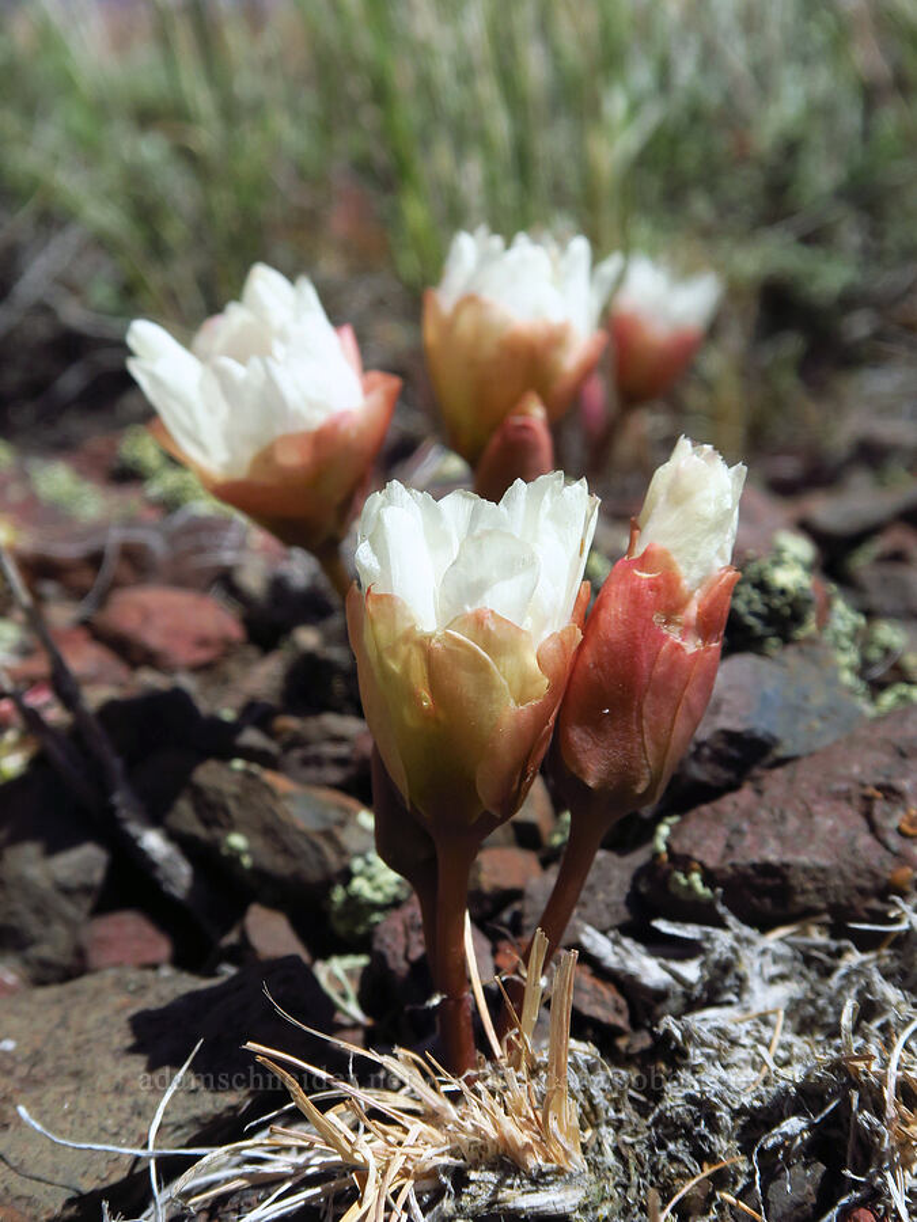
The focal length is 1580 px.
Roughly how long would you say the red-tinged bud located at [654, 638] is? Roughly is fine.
25 millimeters.

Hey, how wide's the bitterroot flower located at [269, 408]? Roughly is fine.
24 millimeters.

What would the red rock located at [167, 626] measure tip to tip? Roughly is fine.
19 millimeters.

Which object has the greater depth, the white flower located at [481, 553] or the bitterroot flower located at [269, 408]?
The bitterroot flower.

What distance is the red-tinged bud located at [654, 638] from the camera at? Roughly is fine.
107 millimeters.

